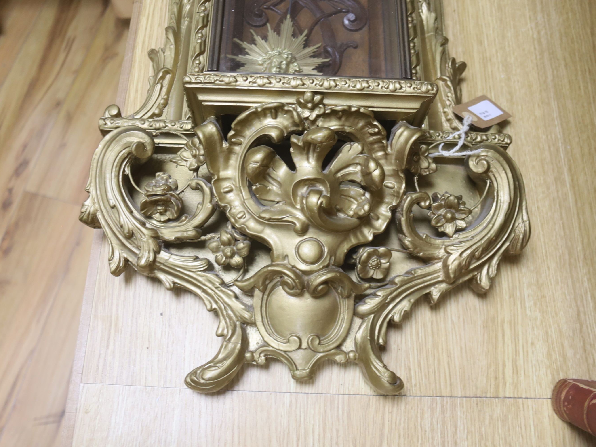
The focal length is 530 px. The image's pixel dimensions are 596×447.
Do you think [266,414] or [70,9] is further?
[70,9]

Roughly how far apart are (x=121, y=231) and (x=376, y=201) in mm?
293

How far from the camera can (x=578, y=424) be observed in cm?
60

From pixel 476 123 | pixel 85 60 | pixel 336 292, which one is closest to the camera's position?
pixel 336 292

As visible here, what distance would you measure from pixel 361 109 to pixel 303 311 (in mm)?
227

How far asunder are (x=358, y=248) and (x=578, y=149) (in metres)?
0.39

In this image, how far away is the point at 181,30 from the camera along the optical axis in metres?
0.78

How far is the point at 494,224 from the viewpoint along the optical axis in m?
0.63

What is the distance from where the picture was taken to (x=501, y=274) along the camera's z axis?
695 mm

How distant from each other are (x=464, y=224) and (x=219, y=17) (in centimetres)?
38

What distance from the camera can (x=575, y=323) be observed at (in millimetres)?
681

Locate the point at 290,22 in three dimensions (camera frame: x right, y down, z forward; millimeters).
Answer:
(-9, -238, 627)

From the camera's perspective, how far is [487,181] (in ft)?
2.15

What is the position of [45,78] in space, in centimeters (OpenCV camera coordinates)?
(-45, -26, 97)

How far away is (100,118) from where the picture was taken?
2.19 ft

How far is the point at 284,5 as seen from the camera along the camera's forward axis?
639mm

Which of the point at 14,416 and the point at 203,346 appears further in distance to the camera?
the point at 14,416

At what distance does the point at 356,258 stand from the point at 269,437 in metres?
0.23

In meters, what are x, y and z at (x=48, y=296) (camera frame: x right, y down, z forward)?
(-0.39, 0.12, 0.84)

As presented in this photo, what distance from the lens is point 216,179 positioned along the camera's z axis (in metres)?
0.59

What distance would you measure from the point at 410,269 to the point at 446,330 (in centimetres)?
10

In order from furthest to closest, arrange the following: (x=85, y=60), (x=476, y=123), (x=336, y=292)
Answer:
(x=85, y=60) > (x=476, y=123) > (x=336, y=292)

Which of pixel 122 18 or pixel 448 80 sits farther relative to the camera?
pixel 122 18
